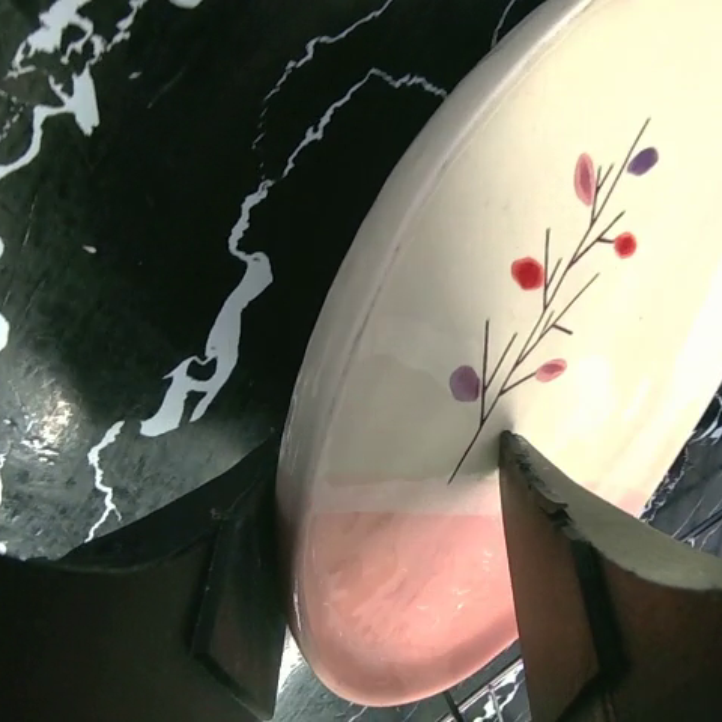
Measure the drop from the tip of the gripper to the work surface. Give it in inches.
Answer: 1.0 inches
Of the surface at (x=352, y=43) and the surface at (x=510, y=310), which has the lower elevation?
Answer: the surface at (x=352, y=43)
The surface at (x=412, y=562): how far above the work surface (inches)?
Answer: 1.7 inches
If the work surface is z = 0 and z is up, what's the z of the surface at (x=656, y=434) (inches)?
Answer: 1.1 inches
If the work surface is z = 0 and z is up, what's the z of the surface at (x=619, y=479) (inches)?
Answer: 1.1 inches
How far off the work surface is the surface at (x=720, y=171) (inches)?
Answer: 1.1 inches
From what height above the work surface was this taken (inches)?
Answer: 5.0 inches
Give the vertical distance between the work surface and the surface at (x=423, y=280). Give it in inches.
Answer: 1.6 inches
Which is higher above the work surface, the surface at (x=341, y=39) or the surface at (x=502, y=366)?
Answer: the surface at (x=502, y=366)
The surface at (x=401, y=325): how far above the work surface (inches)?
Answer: 1.6 inches
